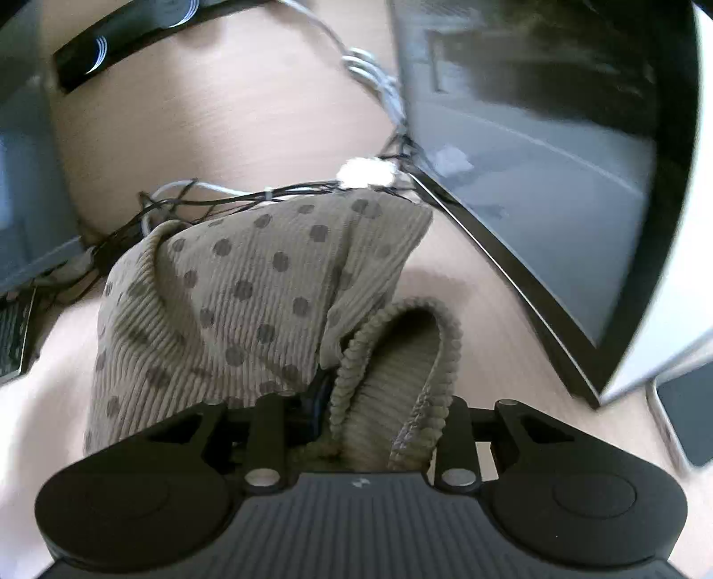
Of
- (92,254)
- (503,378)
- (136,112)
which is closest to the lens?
(503,378)

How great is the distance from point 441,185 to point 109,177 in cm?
45.5

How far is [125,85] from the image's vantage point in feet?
0.919

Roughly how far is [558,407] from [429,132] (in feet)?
0.997

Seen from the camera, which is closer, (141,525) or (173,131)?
(141,525)

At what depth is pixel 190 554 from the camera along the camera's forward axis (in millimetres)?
35

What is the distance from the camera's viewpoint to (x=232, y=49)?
30.1cm

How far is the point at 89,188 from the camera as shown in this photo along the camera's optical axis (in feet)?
1.125

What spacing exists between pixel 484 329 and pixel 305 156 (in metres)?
0.343

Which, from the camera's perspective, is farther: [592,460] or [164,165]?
[164,165]

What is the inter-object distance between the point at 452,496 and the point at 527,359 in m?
0.152

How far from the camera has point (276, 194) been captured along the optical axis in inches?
16.18

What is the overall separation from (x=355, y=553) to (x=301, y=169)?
454 mm

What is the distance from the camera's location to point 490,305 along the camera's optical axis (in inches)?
8.65

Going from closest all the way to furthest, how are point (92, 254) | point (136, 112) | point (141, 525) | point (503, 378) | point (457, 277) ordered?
point (141, 525) → point (503, 378) → point (457, 277) → point (136, 112) → point (92, 254)

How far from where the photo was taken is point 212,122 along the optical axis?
0.355 m

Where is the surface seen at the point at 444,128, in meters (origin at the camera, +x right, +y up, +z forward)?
(0.079, 0.175, 0.285)

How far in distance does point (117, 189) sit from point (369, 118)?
377mm

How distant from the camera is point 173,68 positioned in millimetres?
292

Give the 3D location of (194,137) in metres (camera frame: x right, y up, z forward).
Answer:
(-0.226, 0.227, 0.359)

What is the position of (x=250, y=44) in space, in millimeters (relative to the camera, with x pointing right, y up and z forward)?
(-143, 333, 303)

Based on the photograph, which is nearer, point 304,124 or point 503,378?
point 503,378

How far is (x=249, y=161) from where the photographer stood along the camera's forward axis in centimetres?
40.0
